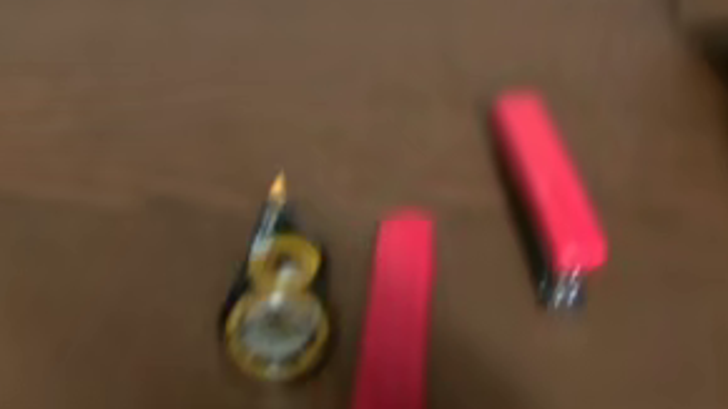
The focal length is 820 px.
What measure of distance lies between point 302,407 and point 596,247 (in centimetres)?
12.6

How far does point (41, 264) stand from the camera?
34.7 cm

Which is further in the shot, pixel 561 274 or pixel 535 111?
pixel 535 111

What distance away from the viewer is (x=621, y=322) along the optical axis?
0.34 meters

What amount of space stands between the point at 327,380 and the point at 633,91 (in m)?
0.22

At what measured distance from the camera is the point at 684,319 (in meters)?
0.34

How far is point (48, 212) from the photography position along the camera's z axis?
1.200 feet

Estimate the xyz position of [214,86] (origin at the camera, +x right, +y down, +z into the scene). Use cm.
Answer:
(-7.8, -6.1, 42.0)

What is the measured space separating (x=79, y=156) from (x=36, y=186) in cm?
2.5

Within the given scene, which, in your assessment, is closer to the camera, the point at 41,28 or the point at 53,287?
the point at 53,287

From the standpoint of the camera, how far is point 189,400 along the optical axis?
0.31m

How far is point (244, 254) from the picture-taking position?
353 millimetres

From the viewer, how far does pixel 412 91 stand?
1.376 ft

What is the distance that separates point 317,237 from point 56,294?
11.4cm

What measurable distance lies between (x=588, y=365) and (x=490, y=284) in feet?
0.17

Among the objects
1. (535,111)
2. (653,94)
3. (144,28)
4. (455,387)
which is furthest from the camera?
(144,28)

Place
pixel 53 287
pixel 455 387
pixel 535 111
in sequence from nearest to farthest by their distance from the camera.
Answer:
pixel 455 387
pixel 53 287
pixel 535 111

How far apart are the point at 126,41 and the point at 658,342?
0.31 meters

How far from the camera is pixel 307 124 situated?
1.325ft

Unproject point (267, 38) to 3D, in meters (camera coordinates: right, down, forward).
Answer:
(-0.053, -0.091, 0.444)

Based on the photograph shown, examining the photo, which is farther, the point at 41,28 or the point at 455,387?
the point at 41,28

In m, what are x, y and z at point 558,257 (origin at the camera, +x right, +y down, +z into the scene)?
(0.072, 0.020, 0.312)

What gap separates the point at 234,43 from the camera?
44.1cm
